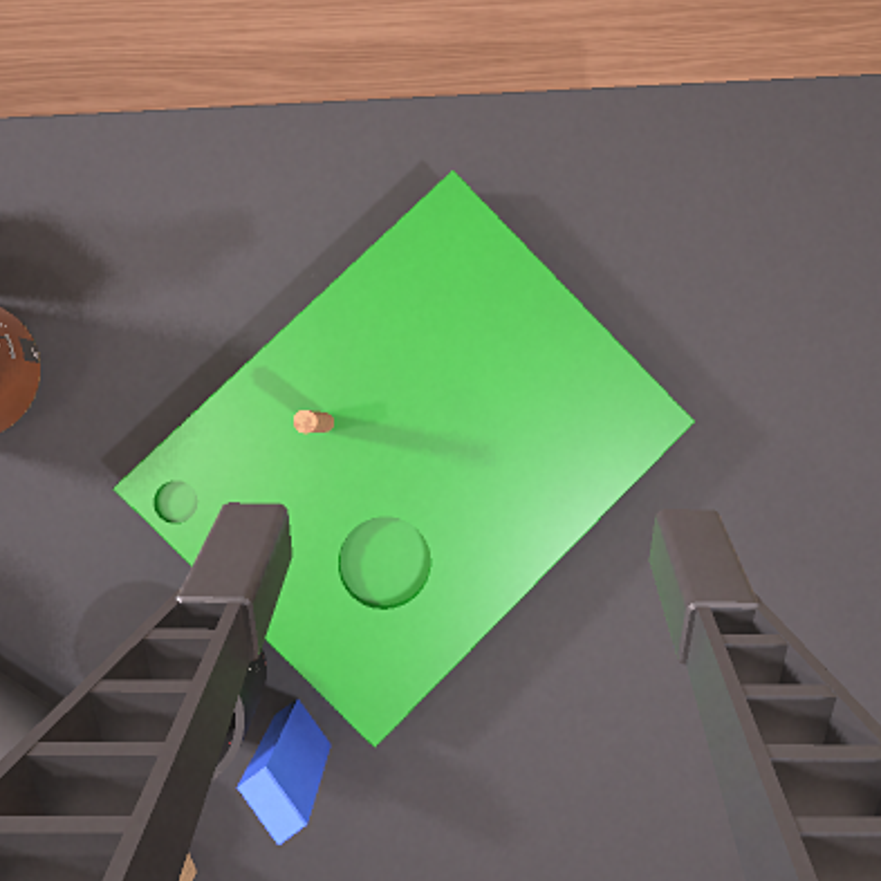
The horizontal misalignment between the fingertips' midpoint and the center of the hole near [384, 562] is 5.1 cm.
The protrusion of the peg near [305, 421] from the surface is 5.8 cm.
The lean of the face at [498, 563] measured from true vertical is 90 degrees.
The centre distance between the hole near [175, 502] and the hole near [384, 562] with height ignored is 9.4 cm.
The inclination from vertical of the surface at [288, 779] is 1 degree.
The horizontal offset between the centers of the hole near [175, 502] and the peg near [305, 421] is 7.2 cm.
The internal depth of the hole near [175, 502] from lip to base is 0.5 cm.
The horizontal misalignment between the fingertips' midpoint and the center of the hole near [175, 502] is 11.7 cm.
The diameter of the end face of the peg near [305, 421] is 0.9 cm.
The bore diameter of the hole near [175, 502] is 1.9 cm.
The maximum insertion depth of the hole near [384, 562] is 0.9 cm.
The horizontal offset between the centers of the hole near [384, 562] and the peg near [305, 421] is 6.8 cm.
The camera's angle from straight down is 1 degree.
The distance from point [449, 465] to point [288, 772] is 14.1 cm.
